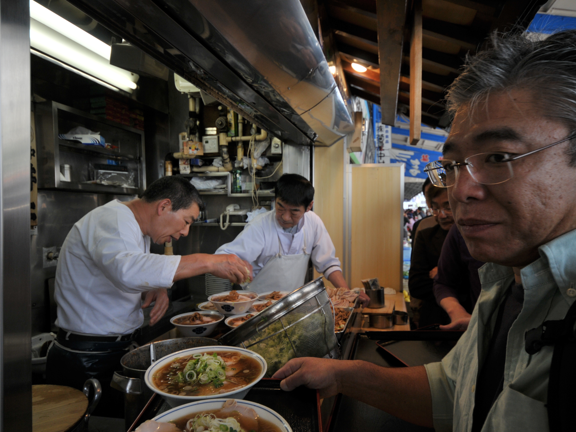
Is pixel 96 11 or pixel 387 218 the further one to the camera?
pixel 387 218

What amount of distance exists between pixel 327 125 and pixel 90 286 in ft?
8.89

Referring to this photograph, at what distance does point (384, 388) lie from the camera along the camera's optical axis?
47.4 inches

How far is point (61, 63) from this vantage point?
4027 mm

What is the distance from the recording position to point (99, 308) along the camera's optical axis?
90.6 inches

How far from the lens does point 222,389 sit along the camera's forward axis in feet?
3.29

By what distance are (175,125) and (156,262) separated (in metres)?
4.56

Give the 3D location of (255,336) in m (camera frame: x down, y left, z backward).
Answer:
(0.45, 0.12, -1.28)

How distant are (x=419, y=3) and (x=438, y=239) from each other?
6.91ft

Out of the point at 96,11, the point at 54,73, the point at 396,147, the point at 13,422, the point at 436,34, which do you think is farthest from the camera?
the point at 396,147

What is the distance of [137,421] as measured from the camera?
85 cm

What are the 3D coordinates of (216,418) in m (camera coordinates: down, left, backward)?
(0.47, 0.16, -0.80)

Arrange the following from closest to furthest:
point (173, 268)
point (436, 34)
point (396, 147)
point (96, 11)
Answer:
point (96, 11)
point (173, 268)
point (436, 34)
point (396, 147)

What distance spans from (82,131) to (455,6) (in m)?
4.29

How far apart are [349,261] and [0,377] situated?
471 centimetres

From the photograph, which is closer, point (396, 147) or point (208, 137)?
point (208, 137)

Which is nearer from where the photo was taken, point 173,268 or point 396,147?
point 173,268

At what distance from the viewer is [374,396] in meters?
1.20

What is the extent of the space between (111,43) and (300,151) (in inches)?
108

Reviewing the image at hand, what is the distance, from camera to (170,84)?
19.5 feet

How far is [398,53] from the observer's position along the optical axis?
2423 millimetres

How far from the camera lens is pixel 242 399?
99 centimetres

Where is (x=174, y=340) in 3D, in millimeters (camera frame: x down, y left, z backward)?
(534, 483, -1496)
